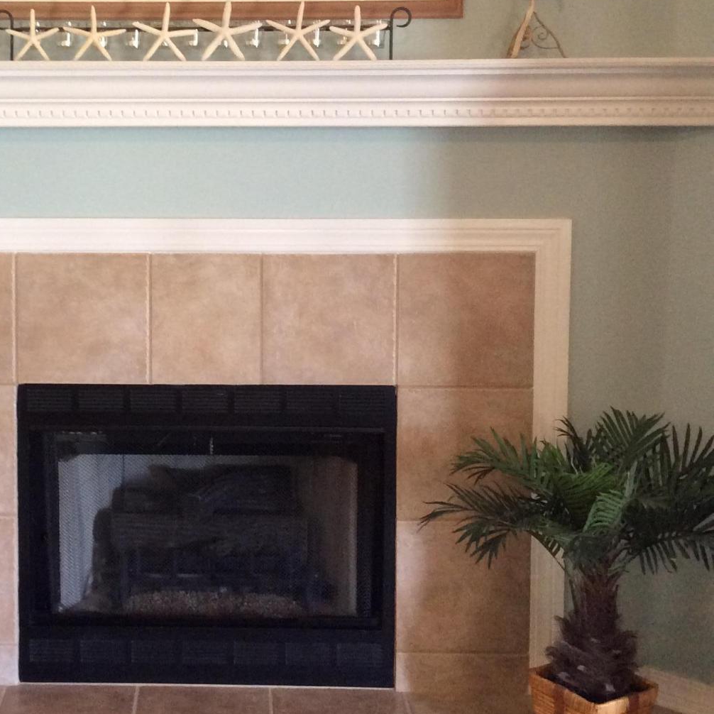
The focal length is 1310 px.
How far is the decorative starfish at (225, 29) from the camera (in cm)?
307.8
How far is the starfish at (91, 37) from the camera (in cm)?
309.1
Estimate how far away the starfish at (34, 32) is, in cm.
309.7
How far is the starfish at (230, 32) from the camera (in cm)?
307.8
